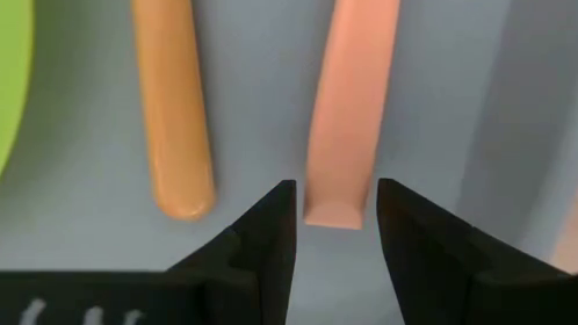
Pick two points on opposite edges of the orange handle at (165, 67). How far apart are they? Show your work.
Physical size ≈ 1.7 cm
Opposite edges: (139, 71), (197, 64)
Apparent size = √((197 − 139)² + (71 − 64)²) = 58 px
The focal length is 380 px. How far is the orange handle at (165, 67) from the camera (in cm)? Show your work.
Distance = focal length × physical size ÷ apparent size = 380 × 1.7 ÷ 58 = 11.1 cm
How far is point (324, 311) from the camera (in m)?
0.147
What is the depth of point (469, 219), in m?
0.130
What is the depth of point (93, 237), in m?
0.138
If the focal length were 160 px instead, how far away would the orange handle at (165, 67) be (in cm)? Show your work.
Distance = focal length × physical size ÷ apparent size = 160 × 1.7 ÷ 58 = 4.7 cm
